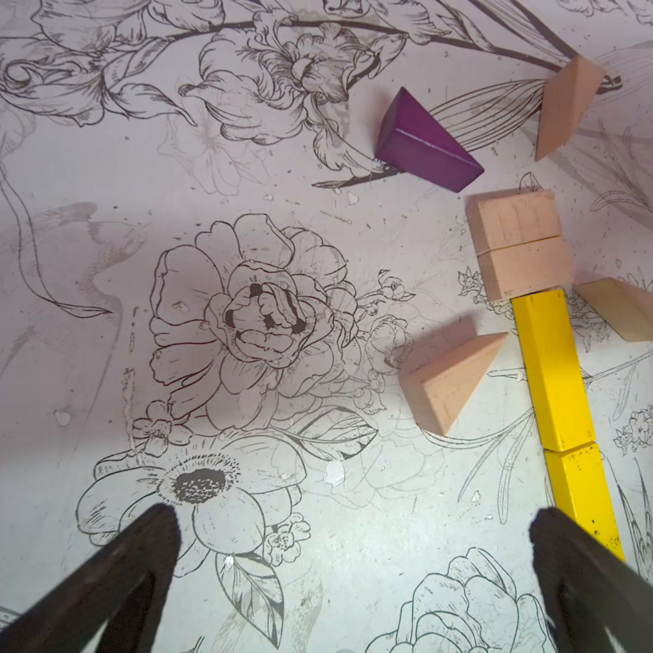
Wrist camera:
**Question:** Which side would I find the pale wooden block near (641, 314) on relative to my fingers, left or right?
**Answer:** right

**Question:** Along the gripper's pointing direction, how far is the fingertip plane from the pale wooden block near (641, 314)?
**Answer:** 6.0 in

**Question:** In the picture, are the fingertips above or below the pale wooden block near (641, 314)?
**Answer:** below

